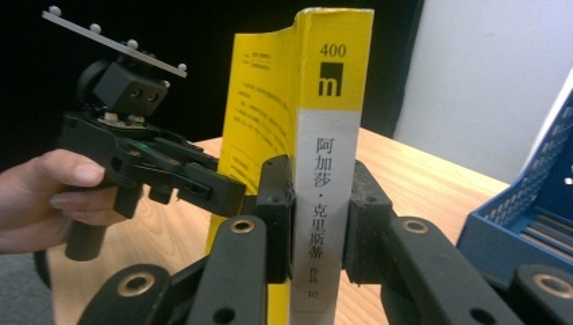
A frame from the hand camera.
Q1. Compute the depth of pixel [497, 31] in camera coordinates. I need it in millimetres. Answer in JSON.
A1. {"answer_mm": 1481}

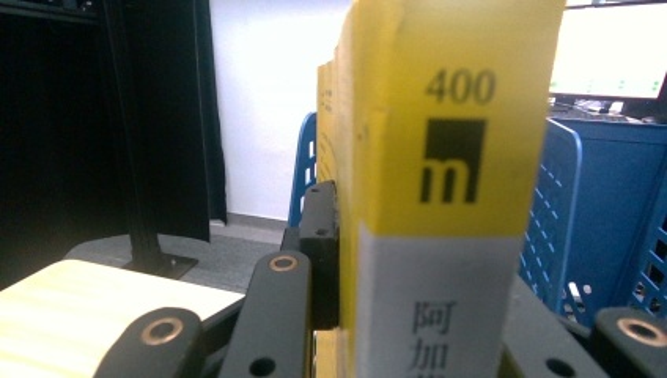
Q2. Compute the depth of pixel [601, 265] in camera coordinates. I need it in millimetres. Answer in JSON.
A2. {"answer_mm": 277}

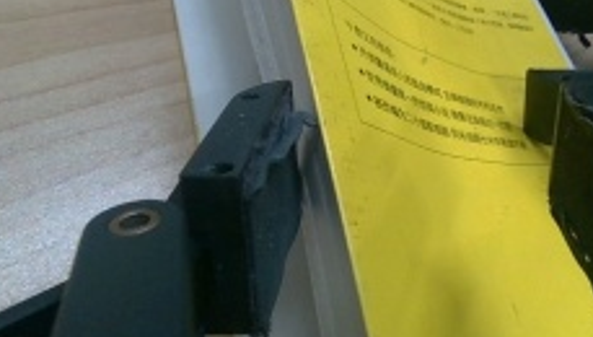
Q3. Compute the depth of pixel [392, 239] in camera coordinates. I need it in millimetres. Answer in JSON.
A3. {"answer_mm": 107}

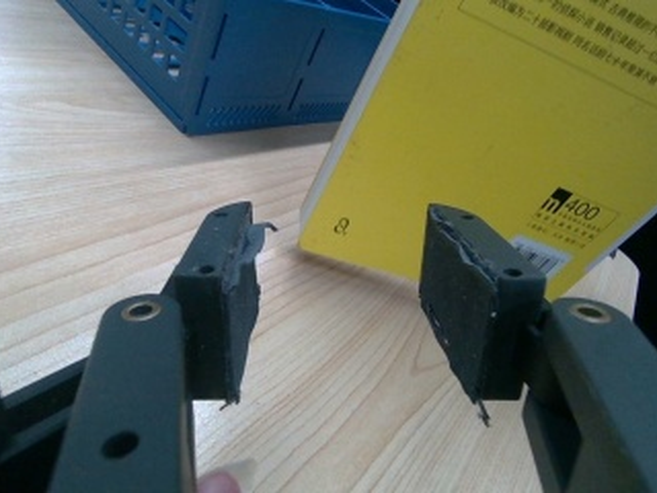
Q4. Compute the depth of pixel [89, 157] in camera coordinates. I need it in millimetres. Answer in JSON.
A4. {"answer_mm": 220}

